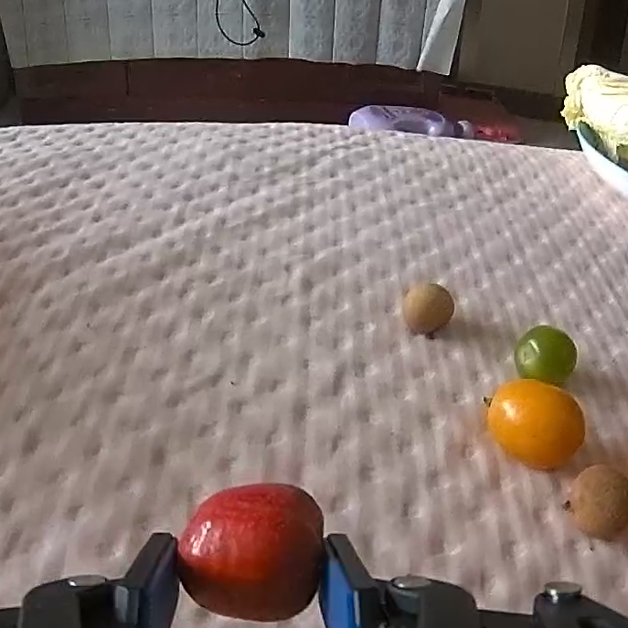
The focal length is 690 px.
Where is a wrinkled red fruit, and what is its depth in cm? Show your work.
Position in the image: (250, 563)
Endpoints: (251, 484), (251, 621)
Size in the image = 621 − 484 = 137 px
Physical size ≈ 3.0 cm
Depth = focal length × physical size ÷ size in the image = 690 × 3.0 ÷ 137 = 15.1 cm
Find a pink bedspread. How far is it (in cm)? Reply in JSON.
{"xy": [32, 330], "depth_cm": 30.7}
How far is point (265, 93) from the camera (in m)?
1.644
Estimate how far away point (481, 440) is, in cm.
26.0
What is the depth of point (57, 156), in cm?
45.6
